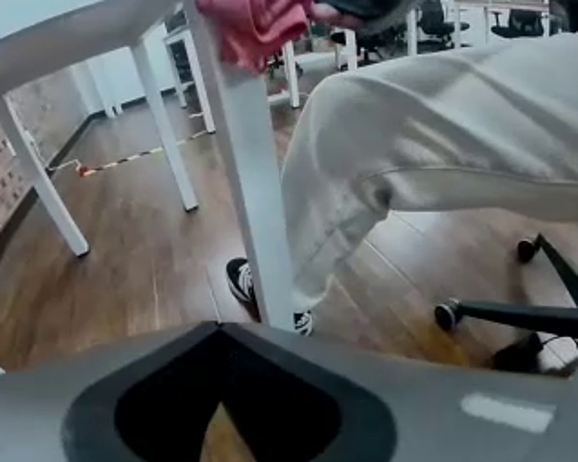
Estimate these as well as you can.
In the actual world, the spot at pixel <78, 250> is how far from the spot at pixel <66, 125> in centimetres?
208.2 centimeters
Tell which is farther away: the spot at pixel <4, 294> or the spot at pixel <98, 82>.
the spot at pixel <98, 82>
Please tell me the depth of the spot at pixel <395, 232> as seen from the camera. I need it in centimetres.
92.4 centimeters
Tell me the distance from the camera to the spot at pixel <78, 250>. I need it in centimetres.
89.3 centimeters
